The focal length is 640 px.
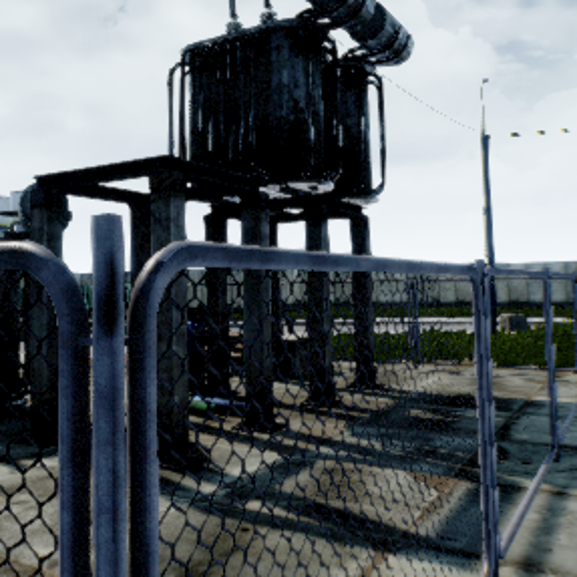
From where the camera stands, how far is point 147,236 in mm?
10381

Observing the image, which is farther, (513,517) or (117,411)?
(513,517)

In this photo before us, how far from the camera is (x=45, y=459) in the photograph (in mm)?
7715

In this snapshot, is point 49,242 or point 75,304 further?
point 49,242

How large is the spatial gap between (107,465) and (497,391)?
12.6 m

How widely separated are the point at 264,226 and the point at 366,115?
5134mm

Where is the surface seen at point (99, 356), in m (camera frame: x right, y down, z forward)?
(-0.39, 0.13, 1.28)

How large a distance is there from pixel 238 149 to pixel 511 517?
7458mm

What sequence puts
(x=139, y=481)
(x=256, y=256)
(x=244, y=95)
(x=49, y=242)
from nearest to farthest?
(x=139, y=481), (x=256, y=256), (x=49, y=242), (x=244, y=95)

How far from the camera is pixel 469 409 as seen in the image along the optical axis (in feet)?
36.8

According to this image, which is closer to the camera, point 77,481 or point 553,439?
point 77,481

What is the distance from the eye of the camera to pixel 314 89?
1112 cm

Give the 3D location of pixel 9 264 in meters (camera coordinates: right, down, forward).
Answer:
(-0.65, -0.06, 1.41)

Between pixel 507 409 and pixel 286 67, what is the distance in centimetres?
676

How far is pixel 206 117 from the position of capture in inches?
458

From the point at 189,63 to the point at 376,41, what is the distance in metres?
3.81

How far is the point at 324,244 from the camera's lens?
37.7 feet

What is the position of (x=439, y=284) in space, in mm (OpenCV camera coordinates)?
(11100, -573, 51533)

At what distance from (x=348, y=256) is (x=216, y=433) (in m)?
7.23

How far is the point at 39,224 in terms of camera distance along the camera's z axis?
8.45 meters

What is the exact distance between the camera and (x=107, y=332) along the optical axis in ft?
4.19

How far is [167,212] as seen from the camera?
748cm

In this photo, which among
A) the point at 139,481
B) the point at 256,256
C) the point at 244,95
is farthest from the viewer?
the point at 244,95
